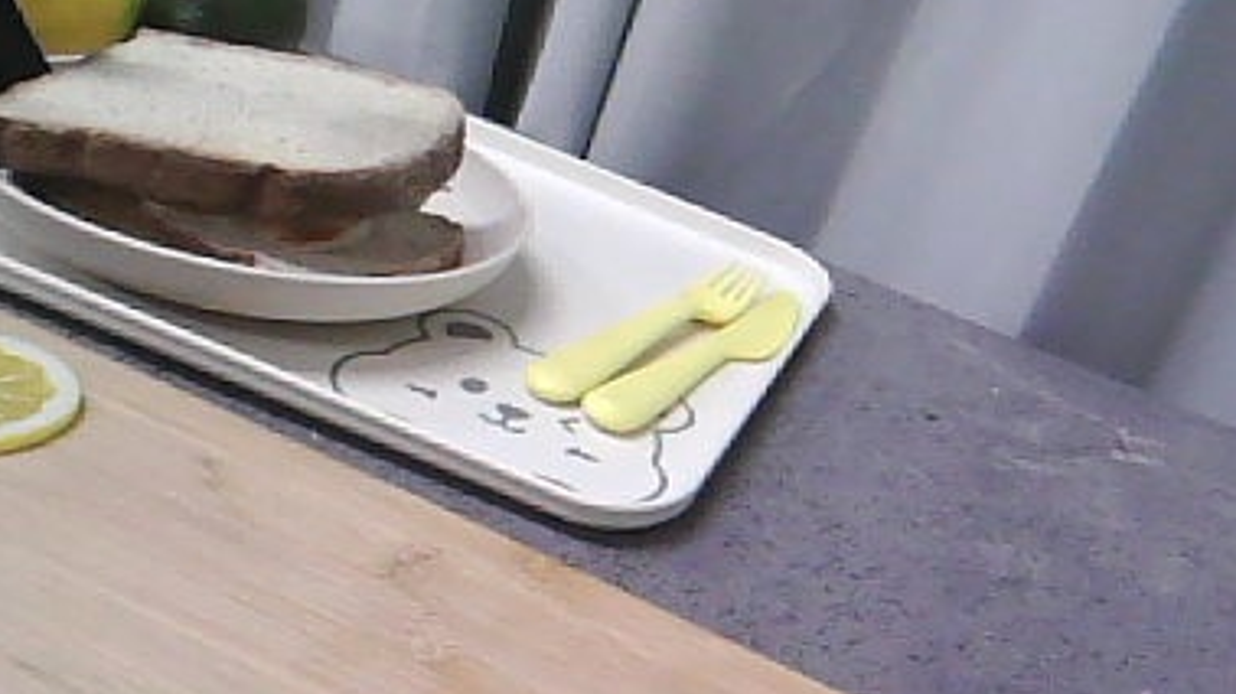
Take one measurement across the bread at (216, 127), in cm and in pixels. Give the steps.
Real size ≈ 13.9 cm
Edges: (31, 82), (443, 183)
Size in the image = sqrt((443 - 31)^2 + (183 - 82)^2) = 424 px
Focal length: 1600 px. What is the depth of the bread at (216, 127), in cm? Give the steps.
Depth = focal length * real size / size in the image = 1600 * 13.9 / 424 = 52.5 cm
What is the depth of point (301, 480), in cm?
43.6
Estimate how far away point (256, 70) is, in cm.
57.0
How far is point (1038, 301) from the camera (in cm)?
74.1
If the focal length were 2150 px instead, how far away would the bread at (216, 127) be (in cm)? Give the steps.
Depth = focal length * real size / size in the image = 2150 * 13.9 / 424 = 70.5 cm
